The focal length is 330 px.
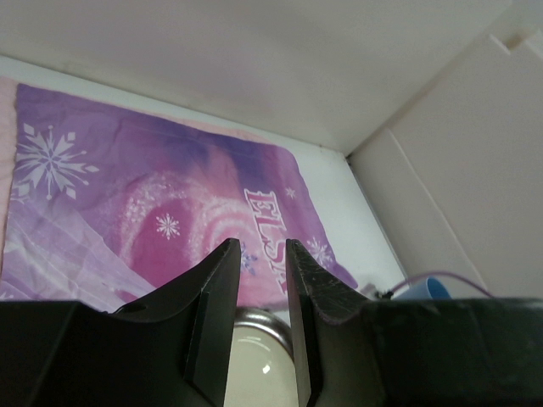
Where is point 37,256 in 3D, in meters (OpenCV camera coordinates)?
(-0.276, 0.056, 0.384)

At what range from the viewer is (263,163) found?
754mm

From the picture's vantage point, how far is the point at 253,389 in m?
0.459

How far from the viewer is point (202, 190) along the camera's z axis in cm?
59.2

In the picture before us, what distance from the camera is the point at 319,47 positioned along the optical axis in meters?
0.687

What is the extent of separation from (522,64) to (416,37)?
0.818 feet

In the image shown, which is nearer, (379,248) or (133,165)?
(133,165)

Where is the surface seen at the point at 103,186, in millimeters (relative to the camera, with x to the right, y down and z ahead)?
(-250, -33, 482)

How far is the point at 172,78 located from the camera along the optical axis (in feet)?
2.110

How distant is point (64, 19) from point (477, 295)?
0.997 metres

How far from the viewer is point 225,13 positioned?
0.567 metres

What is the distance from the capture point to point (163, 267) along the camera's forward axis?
18.42 inches

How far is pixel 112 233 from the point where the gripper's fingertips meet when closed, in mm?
373

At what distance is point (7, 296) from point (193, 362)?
1.282ft

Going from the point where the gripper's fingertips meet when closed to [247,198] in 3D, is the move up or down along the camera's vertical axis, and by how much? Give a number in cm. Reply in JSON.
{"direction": "up", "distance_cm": 3.5}

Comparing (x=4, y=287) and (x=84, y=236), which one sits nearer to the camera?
(x=4, y=287)

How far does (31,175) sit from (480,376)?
52.4 cm

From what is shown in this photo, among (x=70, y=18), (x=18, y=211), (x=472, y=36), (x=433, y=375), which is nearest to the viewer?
(x=433, y=375)

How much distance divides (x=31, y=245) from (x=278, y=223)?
410mm

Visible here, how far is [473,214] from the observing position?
2.666 feet

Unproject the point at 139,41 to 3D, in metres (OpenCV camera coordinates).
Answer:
(-0.229, -0.286, 0.562)

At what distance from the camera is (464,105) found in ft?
2.759

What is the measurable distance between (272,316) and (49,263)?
1.051ft

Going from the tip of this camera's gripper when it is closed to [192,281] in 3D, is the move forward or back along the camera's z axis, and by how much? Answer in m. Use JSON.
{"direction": "back", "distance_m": 0.056}

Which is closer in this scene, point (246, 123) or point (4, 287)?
point (4, 287)

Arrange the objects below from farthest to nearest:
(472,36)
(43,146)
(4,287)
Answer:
(472,36), (43,146), (4,287)

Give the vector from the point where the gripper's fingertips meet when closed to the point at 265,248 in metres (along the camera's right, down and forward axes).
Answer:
(-0.010, 0.058, 0.462)
